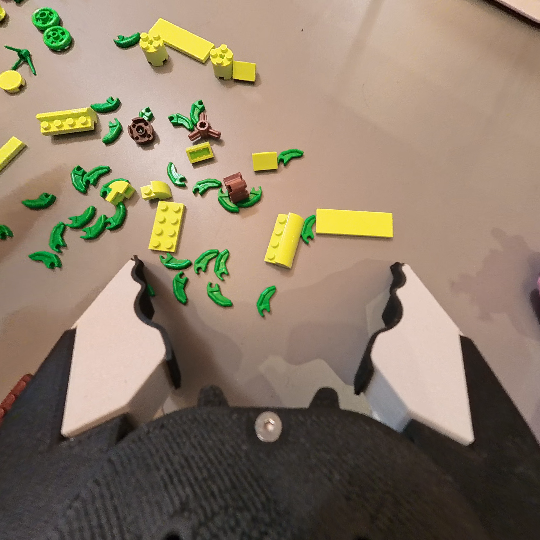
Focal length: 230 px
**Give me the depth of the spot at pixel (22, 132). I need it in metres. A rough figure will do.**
0.16 metres, roughly.

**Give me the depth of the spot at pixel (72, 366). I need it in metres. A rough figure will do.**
0.07 metres, roughly.

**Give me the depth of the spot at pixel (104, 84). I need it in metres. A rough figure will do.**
0.16 metres, roughly.

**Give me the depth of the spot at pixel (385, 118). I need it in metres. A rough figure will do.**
0.16 metres, roughly.

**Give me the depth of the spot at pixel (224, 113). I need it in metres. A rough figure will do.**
0.16 metres, roughly.

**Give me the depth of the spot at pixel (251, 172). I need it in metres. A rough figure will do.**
0.15 metres, roughly.

